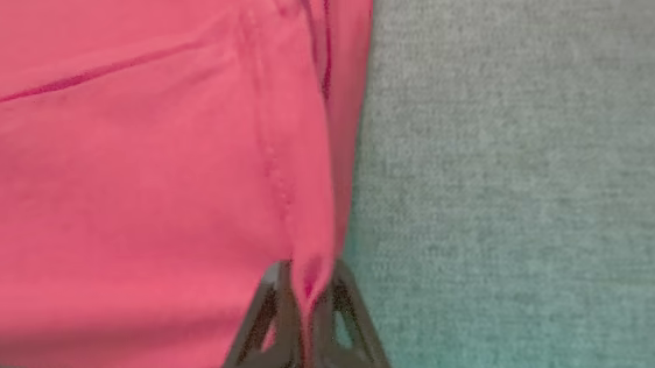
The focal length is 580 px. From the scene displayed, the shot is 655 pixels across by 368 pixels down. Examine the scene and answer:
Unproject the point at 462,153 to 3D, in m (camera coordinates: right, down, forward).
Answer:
(0.030, -0.007, 0.131)

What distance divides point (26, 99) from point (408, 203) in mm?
99

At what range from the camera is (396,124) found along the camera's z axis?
13.6 cm

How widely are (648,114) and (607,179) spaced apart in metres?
0.019

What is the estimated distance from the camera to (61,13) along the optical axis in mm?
164

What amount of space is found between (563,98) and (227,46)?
0.081m

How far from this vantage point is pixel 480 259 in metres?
0.119

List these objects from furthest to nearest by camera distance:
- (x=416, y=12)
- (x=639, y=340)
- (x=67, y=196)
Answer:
1. (x=416, y=12)
2. (x=67, y=196)
3. (x=639, y=340)

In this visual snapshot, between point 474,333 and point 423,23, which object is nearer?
point 474,333

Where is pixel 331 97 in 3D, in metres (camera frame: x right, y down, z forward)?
(0.001, -0.020, 0.133)

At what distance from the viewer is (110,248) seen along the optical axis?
0.123 m

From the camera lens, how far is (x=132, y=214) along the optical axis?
125 millimetres

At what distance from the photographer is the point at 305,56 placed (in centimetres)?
13.7

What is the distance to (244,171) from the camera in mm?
125

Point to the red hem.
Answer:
(300, 118)

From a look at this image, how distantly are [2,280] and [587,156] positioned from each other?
131 millimetres

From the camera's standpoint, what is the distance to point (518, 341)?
0.365 feet

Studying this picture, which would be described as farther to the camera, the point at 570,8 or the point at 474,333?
the point at 570,8
